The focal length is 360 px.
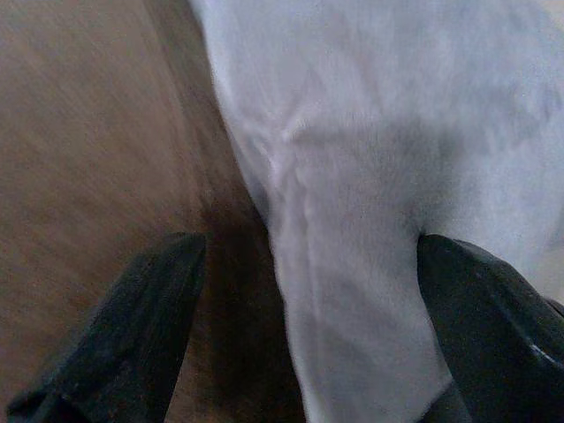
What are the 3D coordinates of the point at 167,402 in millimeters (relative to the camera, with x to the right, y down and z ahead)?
(-27, 44, 83)

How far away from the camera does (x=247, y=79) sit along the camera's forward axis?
99mm

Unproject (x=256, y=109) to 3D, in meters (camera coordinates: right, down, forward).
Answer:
(-0.007, -0.027, 0.094)

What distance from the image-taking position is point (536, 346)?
0.201ft

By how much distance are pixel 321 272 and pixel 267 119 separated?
4.3cm

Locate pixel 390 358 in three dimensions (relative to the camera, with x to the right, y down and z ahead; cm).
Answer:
(3.0, 4.0, 9.8)

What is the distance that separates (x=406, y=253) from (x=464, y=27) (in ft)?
0.26

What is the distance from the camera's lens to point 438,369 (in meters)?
0.10

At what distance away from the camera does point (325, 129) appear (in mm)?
92

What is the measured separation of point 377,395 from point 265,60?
0.326 feet

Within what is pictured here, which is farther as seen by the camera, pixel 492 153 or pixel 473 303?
pixel 492 153

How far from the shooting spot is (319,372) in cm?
9.9

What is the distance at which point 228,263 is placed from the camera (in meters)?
0.11

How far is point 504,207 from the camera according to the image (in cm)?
11.4

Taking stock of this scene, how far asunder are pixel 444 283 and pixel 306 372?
4.4 centimetres

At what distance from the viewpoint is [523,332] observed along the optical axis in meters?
0.06

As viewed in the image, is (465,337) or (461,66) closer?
(465,337)

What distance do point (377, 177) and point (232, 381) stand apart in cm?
7.6

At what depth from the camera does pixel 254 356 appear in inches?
4.46
